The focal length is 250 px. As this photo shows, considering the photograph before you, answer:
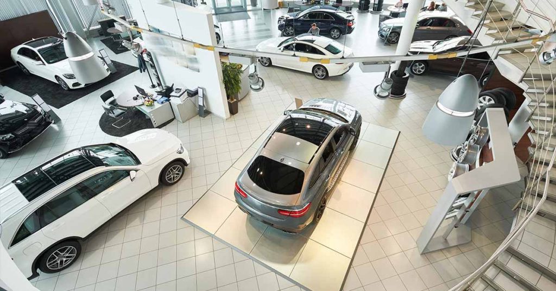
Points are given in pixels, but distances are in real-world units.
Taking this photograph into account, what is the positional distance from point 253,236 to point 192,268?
1125mm

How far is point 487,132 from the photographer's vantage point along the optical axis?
4.29 m

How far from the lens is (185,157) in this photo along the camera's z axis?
558 centimetres

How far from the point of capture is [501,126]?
3867mm

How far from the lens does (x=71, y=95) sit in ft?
28.0

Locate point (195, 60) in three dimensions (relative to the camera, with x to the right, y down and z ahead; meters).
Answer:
(-2.19, -2.25, 6.67)

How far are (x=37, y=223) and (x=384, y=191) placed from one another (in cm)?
604

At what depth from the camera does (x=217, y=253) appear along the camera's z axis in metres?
4.41

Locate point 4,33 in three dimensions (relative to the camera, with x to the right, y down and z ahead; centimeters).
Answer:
(-1035, -424, 954)

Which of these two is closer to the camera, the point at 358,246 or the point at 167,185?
the point at 358,246

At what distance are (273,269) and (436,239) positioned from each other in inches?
114

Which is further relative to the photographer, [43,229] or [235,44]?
[235,44]

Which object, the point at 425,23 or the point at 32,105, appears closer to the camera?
the point at 32,105

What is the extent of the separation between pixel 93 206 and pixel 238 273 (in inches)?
107

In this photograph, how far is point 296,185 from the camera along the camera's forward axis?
4066 mm

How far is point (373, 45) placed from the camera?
10.4m

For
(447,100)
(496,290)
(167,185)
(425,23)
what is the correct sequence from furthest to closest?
(425,23), (167,185), (496,290), (447,100)

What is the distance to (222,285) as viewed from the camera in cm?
400

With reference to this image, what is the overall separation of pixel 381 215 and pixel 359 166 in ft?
4.11

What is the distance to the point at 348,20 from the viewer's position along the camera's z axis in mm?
10430

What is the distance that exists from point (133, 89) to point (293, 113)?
507 centimetres

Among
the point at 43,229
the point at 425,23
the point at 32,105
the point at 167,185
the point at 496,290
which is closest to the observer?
the point at 496,290

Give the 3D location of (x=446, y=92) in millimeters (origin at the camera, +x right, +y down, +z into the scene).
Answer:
(1734, -544, 2592)
